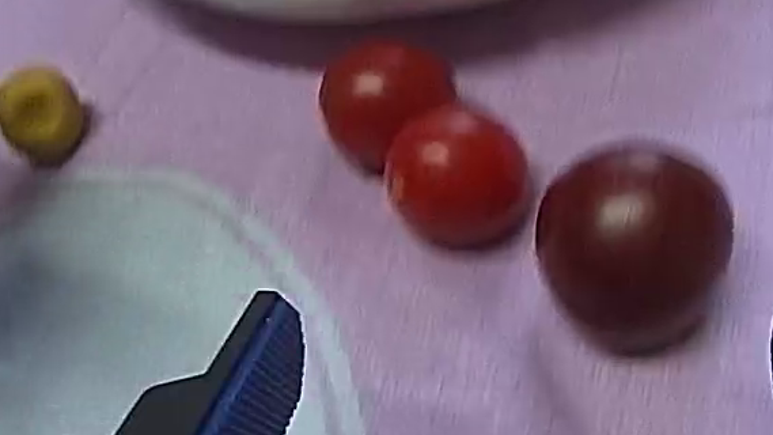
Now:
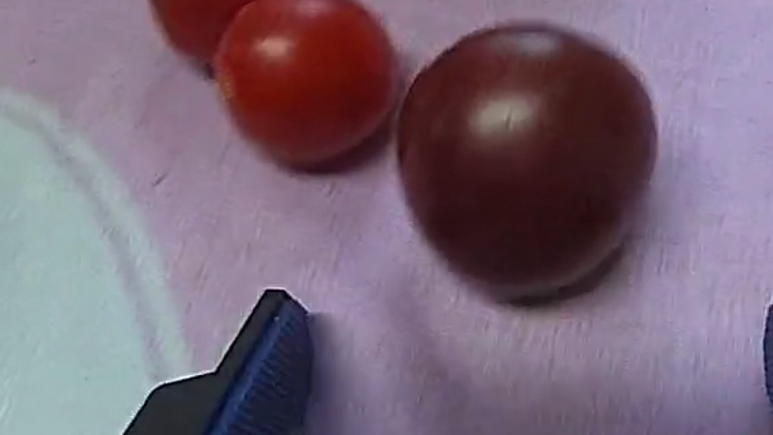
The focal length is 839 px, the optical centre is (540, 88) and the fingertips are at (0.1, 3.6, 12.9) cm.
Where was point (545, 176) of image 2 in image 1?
[650, 260]
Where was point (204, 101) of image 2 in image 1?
[365, 194]
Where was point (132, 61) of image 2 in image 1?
[298, 158]
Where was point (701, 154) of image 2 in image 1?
[765, 245]
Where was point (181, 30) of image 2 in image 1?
[349, 137]
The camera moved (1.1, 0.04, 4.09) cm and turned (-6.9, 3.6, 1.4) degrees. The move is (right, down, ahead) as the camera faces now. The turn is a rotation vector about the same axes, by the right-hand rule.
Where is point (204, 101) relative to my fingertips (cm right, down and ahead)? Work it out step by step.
Same point in image 1: (365, 194)
Lens distortion: too large to triangulate
Estimated depth ≈ 15.3 cm
Right of the camera ≈ -6.5 cm
Down from the camera ≈ 0.2 cm
From the fingertips = (right, down, depth) - fingertips = (-6.5, 0.2, 15.3) - (0.1, 3.6, 12.9) = (-6.6, -3.4, 2.4) cm
Would closing now pinch that exact spot? no
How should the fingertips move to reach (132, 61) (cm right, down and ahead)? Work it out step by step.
Same point in image 1: (298, 158)
Lens distortion: too large to triangulate
Estimated depth ≈ 16.0 cm
Right of the camera ≈ -8.5 cm
Down from the camera ≈ -0.6 cm
From the fingertips = (right, down, depth) - fingertips = (-8.5, -0.6, 16.0) - (0.1, 3.6, 12.9) = (-8.6, -4.2, 3.1) cm
Would closing now pinch that exact spot? no
